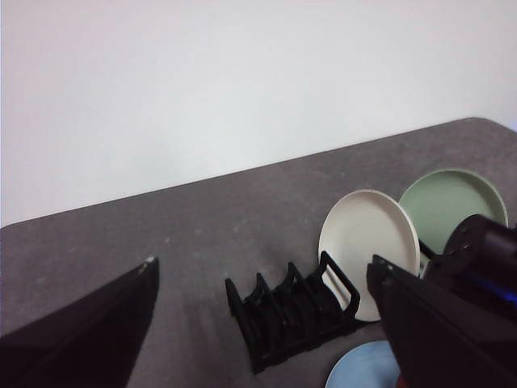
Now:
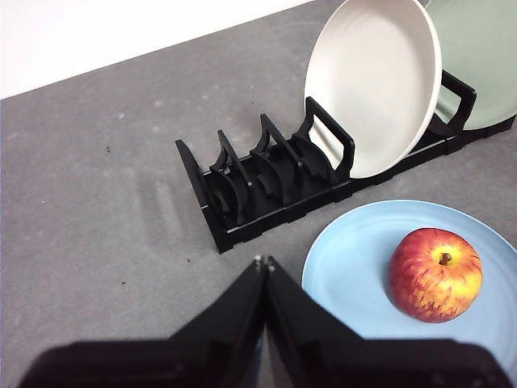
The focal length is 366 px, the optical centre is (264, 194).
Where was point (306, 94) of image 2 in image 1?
[321, 247]
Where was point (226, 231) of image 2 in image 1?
[261, 357]
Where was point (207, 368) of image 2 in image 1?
on the gripper
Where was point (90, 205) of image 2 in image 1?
hidden
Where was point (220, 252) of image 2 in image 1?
[255, 373]
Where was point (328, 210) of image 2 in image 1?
[338, 343]
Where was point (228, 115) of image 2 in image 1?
[255, 248]
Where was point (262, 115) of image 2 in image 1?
[290, 264]
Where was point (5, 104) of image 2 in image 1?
[64, 217]
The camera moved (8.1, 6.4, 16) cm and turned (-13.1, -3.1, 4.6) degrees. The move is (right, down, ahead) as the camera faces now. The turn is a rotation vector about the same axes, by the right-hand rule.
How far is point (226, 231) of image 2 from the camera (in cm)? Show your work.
Match in image 1: (261, 357)
Lens distortion: small
Without the rotation = (261, 357) rotated by (13.1, 3.1, -4.6) degrees = (289, 264)
Parallax in x = 289 − 226 = 63 px
Pixels from centre = 289 − 264 = 25 px
Depth = (focal length × move right − pixels from centre × move ahead) ÷ parallax = (366 × 8.1 − 25 × 16) ÷ 63 = (2964.6 − 400) ÷ 63 = 2564.6 ÷ 63 = 40.7 cm
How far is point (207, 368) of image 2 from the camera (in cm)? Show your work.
Match in image 1: it moves with the camera, so can't triangulate
Estimated depth ≈ 5.3 cm
